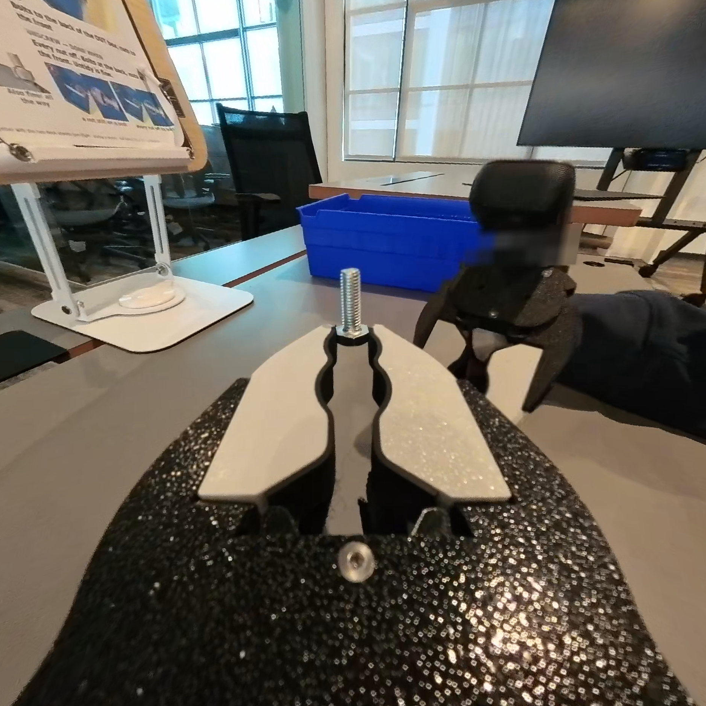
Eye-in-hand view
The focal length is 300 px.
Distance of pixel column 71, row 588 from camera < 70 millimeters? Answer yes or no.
No
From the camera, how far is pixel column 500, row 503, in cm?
Its depth is about 6.3 centimeters.
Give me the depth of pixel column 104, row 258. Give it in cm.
Its depth is about 252.5 centimeters.
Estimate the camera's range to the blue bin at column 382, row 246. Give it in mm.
Estimated at 427 millimeters.
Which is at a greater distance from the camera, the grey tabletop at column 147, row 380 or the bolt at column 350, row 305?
The grey tabletop, it's more distant.
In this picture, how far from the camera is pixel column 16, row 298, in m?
Roughly 1.979 meters.
